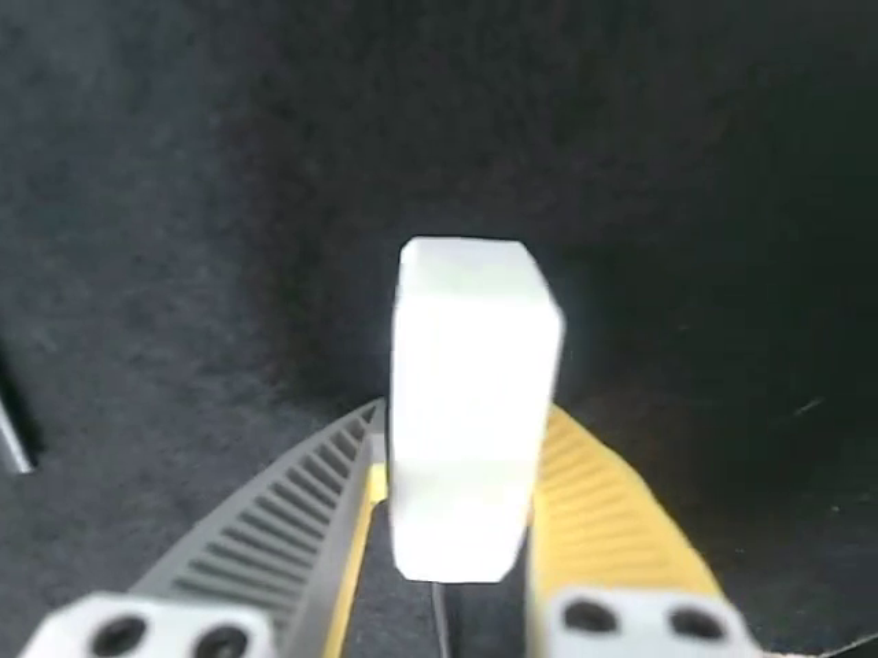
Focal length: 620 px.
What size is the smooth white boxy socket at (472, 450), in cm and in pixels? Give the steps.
Real size ≈ 5.5 cm
Opposite edges: (466, 581), (482, 241)
Apparent size = √((482 - 466)² + (581 - 241)²) = 340 px
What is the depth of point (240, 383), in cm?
10.9
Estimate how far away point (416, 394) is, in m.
0.083
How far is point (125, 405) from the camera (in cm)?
11.1
